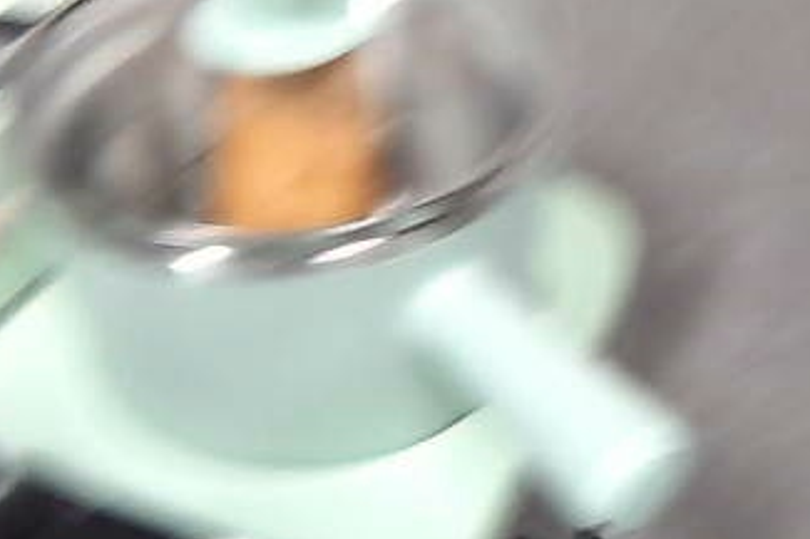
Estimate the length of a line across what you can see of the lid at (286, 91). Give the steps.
True size ≈ 15.1 cm
Endpoints: (37, 175), (522, 13)
Apparent size = √((522 - 37)² + (175 - 13)²) = 511 px
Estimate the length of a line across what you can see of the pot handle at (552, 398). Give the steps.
True size ≈ 8.7 cm
Endpoints: (434, 279), (662, 508)
Apparent size = √((662 - 434)² + (508 - 279)²) = 323 px
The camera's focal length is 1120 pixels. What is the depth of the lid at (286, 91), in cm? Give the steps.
Distance = focal length × true size / apparent size = 1120 × 15.1 / 511 = 33.1 cm
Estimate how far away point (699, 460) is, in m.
0.420
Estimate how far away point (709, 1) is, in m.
0.666
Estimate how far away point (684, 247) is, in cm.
51.0
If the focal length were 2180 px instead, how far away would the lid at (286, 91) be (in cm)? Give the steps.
Distance = focal length × true size / apparent size = 2180 × 15.1 / 511 = 64.4 cm
